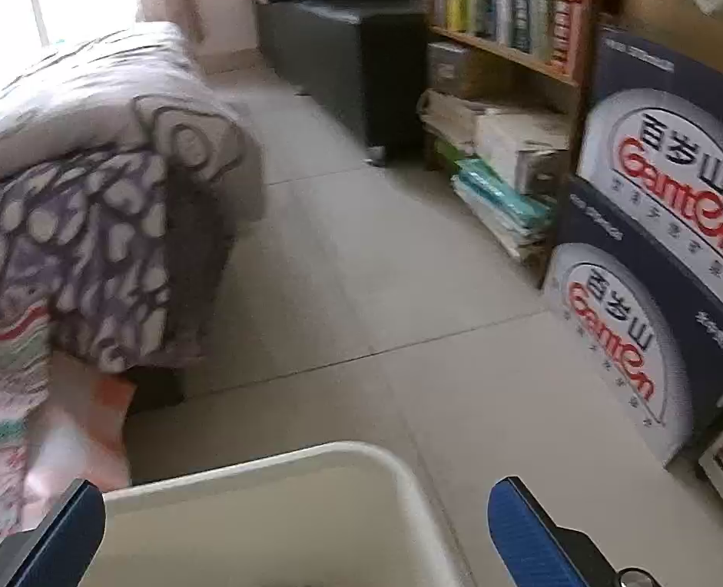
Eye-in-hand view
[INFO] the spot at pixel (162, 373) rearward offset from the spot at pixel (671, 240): 3.4 inches
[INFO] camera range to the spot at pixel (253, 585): 14.0 inches
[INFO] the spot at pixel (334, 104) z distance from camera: 49.0 inches
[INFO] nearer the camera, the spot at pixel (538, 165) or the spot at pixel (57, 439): The spot at pixel (57, 439)
